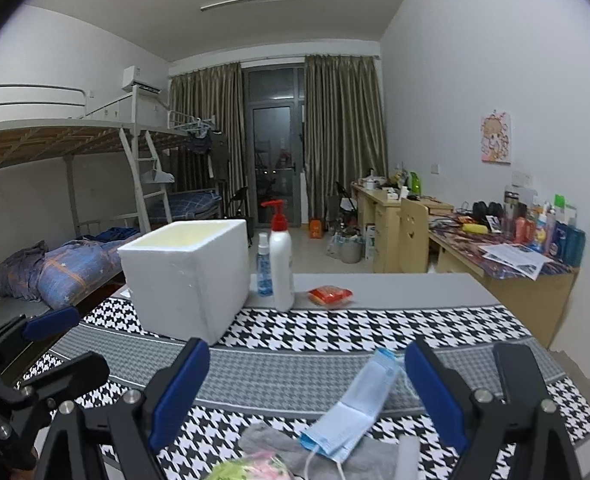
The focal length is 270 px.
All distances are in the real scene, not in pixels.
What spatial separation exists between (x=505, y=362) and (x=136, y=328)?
2.056 ft

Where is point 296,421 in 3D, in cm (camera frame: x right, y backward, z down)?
(-0.1, -24.0, 19.7)

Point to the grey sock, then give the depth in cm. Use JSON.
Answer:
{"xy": [353, 459], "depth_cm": 17.2}

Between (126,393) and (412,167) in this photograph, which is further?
(412,167)

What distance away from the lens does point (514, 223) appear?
88.1 cm

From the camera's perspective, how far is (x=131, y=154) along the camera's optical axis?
1.616m

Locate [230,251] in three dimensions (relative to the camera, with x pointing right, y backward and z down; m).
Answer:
(-0.107, -0.425, 0.018)

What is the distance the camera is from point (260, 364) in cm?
33.7

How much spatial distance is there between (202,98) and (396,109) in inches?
112.34

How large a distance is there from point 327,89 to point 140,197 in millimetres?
3016

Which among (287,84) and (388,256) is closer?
(388,256)

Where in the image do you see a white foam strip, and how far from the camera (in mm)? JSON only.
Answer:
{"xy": [403, 479], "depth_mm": 142}

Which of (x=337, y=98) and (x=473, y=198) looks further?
(x=337, y=98)

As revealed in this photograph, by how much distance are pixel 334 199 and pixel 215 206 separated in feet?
5.426

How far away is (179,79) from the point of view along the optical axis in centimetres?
349.1

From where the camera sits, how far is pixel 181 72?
3460mm

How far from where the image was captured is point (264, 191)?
4.122 m

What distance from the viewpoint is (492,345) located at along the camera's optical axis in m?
0.314

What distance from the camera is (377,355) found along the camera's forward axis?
0.234 meters
